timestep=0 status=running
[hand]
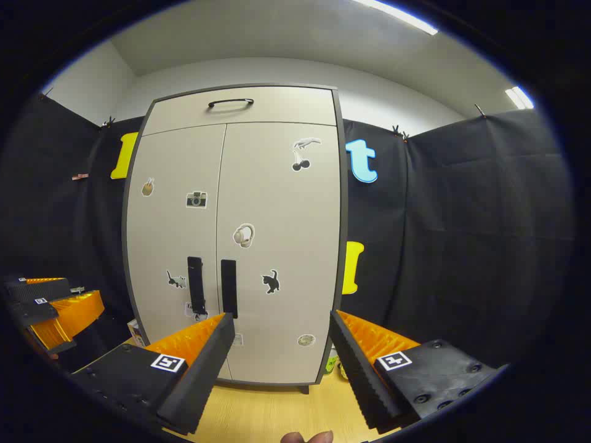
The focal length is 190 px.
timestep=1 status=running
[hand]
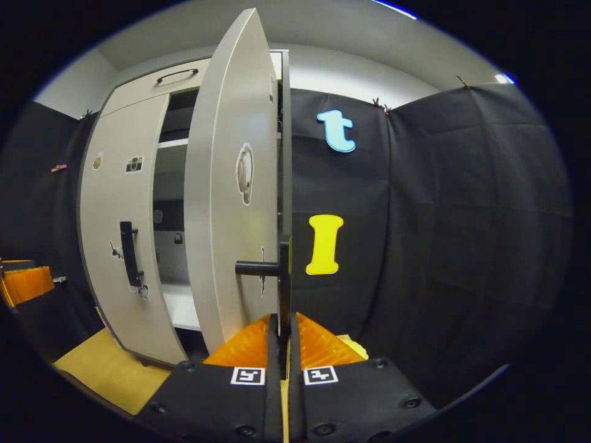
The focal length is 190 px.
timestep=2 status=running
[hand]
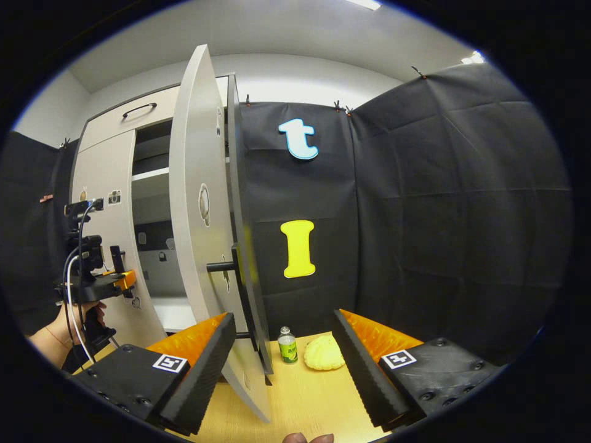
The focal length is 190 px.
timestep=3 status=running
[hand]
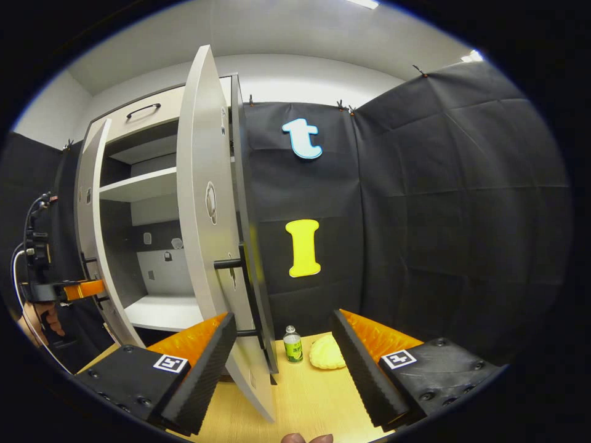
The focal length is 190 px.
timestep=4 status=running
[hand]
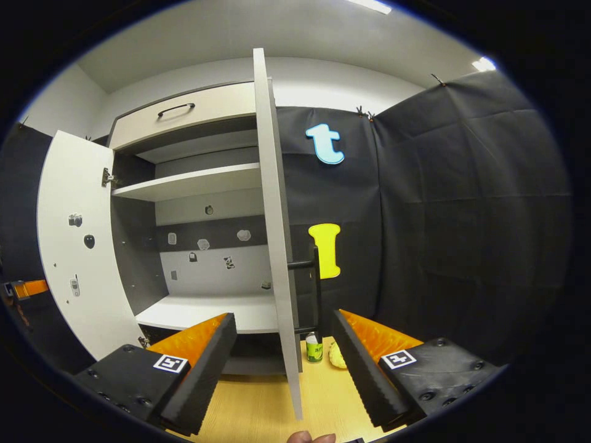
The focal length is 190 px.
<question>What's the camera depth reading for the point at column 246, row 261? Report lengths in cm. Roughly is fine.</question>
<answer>58 centimeters.</answer>
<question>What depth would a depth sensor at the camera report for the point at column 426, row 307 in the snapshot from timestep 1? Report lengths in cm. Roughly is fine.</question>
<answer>55 centimeters.</answer>
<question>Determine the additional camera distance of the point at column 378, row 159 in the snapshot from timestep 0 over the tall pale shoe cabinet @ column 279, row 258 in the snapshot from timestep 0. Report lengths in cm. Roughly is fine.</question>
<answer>53 centimeters.</answer>
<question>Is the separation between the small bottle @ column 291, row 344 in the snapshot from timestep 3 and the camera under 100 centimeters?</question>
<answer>Yep.</answer>
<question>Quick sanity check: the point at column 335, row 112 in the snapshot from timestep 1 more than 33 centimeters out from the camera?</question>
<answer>Yep.</answer>
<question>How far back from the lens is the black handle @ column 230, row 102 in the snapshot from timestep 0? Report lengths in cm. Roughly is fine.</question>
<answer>40 centimeters.</answer>
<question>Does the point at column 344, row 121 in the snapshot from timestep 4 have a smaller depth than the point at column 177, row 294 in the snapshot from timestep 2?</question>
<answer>Nope.</answer>
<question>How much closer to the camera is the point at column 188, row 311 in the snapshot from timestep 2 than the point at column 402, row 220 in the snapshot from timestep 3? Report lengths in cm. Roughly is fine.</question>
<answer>31 centimeters.</answer>
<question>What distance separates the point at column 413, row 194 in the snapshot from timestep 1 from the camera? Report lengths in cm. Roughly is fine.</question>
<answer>68 centimeters.</answer>
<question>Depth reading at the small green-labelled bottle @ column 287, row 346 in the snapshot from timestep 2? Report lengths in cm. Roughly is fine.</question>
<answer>50 centimeters.</answer>
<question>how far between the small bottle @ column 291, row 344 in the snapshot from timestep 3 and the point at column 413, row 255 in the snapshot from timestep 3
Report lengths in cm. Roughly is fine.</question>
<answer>63 centimeters.</answer>
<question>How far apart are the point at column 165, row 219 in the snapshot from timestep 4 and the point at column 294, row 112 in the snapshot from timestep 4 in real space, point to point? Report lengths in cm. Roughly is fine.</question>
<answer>77 centimeters.</answer>
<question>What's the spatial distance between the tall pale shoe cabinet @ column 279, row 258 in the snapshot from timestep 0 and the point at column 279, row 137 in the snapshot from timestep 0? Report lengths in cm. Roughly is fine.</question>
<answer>33 centimeters.</answer>
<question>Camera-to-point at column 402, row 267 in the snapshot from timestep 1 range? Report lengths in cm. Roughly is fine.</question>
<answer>70 centimeters.</answer>
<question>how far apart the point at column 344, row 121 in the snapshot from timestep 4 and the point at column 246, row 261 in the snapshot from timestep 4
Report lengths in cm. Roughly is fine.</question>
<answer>90 centimeters.</answer>
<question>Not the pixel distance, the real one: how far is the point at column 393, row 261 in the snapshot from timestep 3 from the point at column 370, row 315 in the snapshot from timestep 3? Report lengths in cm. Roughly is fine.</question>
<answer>37 centimeters.</answer>
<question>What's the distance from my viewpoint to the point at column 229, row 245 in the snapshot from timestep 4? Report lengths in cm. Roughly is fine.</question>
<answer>57 centimeters.</answer>
